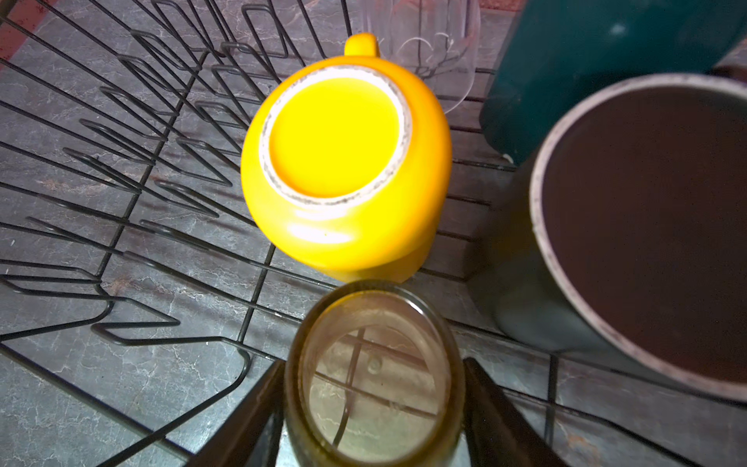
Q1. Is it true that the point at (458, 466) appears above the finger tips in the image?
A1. Nope.

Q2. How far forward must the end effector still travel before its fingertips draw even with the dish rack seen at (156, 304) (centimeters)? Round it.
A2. The dish rack seen at (156, 304): 11 centimeters.

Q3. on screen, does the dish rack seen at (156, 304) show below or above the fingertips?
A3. The dish rack seen at (156, 304) appears above the fingertips in the picture.

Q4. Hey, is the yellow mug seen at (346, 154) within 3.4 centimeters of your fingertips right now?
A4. Nope.

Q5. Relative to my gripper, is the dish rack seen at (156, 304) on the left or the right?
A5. Left, that's it.

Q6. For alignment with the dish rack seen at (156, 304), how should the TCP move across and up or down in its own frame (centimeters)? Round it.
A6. Go 18 centimeters left and 7 centimeters down.

